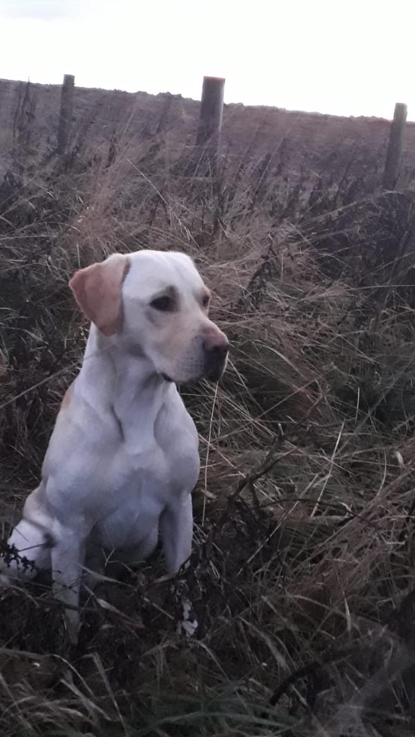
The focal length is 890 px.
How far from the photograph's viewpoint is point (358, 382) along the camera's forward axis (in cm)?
388

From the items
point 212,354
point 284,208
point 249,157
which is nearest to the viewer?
point 212,354

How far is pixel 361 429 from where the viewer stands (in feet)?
11.8

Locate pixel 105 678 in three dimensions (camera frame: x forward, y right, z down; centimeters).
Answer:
(210, -24, 72)

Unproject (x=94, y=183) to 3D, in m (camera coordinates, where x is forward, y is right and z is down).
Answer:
(5.17, -0.65, -1.08)

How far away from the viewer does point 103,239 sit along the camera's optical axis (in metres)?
4.62

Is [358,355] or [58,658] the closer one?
[58,658]

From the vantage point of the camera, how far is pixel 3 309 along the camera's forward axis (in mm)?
4237

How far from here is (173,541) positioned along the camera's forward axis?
288cm

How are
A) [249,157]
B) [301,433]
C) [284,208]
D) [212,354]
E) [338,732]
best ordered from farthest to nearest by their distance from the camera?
[249,157]
[284,208]
[301,433]
[212,354]
[338,732]

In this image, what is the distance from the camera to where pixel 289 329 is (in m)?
4.11

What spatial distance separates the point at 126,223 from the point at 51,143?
2145 mm

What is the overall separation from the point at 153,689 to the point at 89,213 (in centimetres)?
315

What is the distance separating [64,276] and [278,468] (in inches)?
65.7

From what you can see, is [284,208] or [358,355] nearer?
[358,355]

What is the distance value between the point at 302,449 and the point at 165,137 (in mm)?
3677

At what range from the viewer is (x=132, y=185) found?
533 cm

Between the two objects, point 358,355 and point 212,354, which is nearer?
point 212,354

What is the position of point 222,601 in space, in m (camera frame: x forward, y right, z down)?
(2.28, 0.04, 0.59)

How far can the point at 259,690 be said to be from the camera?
85.3 inches

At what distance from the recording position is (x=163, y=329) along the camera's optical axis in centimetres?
263

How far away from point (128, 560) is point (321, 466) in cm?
79

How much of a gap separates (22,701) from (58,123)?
21.7 feet
